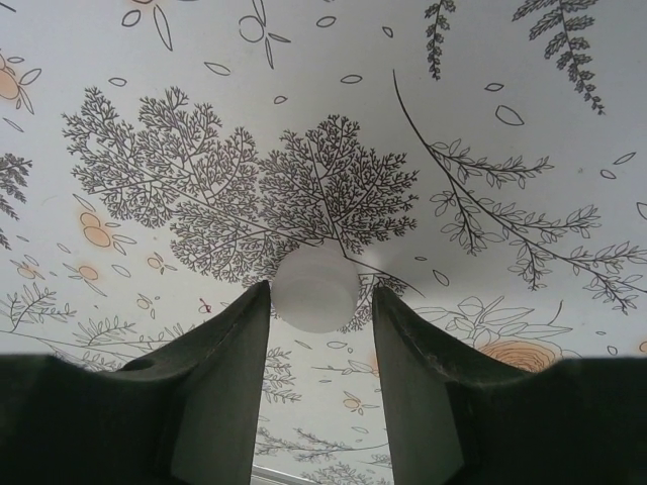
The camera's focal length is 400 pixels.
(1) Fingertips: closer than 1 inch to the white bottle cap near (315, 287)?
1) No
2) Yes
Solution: 2
